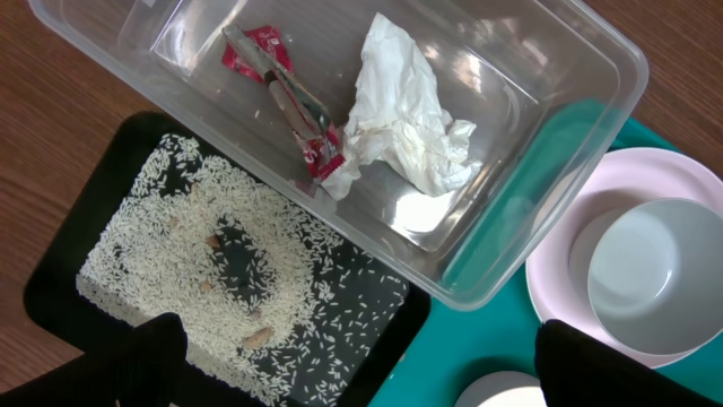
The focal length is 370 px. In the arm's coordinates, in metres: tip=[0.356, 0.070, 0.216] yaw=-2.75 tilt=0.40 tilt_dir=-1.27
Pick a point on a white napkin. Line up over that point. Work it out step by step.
White napkin: at (402, 131)
Spot straight below the gripper: (353, 250)
Offset right in the image ≈ 0.035 m
Offset up in the image ≈ 0.076 m
Image right, in the arm's axes = (cos(yaw), sin(yaw)) = (cos(-2.75), sin(-2.75)) = (-0.924, -0.382)
Image up, in the arm's axes = (-sin(yaw), cos(yaw)) = (0.382, -0.924)
Move = offset right × image right + offset up × image up = 0.035 × (-0.924, -0.382) + 0.076 × (0.382, -0.924) = (-0.003, -0.084) m
New position = tip + move = (0.356, 0.070) + (-0.003, -0.084) = (0.353, -0.014) m
Length of the move = √((-0.003)² + (-0.084)²) = 0.084 m
Lined up before the move (within 0.02 m)? 0.084 ≥ 0.02, so no
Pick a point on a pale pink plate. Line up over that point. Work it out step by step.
Pale pink plate: at (641, 175)
Spot straight below the gripper: (353, 250)
Offset right in the image ≈ 0.244 m
Offset up in the image ≈ 0.049 m
Image right, in the arm's axes = (cos(yaw), sin(yaw)) = (cos(-2.75), sin(-2.75)) = (-0.924, -0.382)
Image up, in the arm's axes = (-sin(yaw), cos(yaw)) = (0.382, -0.924)
Move = offset right × image right + offset up × image up = 0.244 × (-0.924, -0.382) + 0.049 × (0.382, -0.924) = (-0.207, -0.138) m
New position = tip + move = (0.356, 0.070) + (-0.207, -0.138) = (0.149, -0.068) m
Length of the move = √((-0.207)² + (-0.138)²) = 0.249 m
Lined up before the move (within 0.02 m)? 0.249 ≥ 0.02, so no
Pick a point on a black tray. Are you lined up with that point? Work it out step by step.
Black tray: at (61, 311)
Spot straight below the gripper: (353, 250)
Offset right in the image ≈ -0.249 m
Offset up in the image ≈ -0.073 m
Image right, in the arm's axes = (cos(yaw), sin(yaw)) = (cos(-2.75), sin(-2.75)) = (-0.924, -0.382)
Image up, in the arm's axes = (-sin(yaw), cos(yaw)) = (0.382, -0.924)
Move = offset right × image right + offset up × image up = -0.249 × (-0.924, -0.382) + (-0.073) × (0.382, -0.924) = (0.202, 0.163) m
New position = tip + move = (0.356, 0.070) + (0.202, 0.163) = (0.558, 0.233) m
Length of the move = √(0.202² + 0.163²) = 0.260 m
Lined up (within 0.02 m)? 0.260 ≥ 0.02, so no
